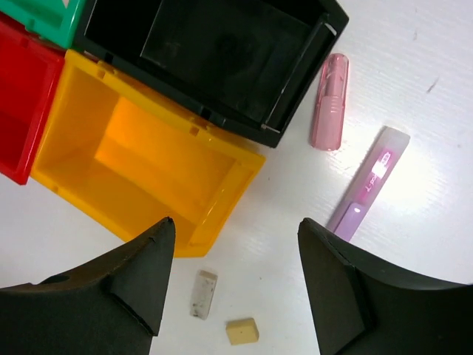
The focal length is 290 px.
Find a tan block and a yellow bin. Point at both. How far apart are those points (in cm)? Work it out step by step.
Tan block: pixel (242, 332), depth ≈ 32.3 cm
Yellow bin: pixel (134, 159), depth ≈ 31.8 cm
Offset across the image ≈ 22.6 cm
Depth offset = 32.3 − 31.8 = 0.5 cm
Straight-line distance = √(offset across the image² + depth offset²) = √(22.6² + 0.5²) = 22.6 cm
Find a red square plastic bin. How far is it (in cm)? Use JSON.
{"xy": [30, 64], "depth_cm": 31.6}
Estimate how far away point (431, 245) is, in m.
0.274
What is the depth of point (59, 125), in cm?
25.1
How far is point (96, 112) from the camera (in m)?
0.287
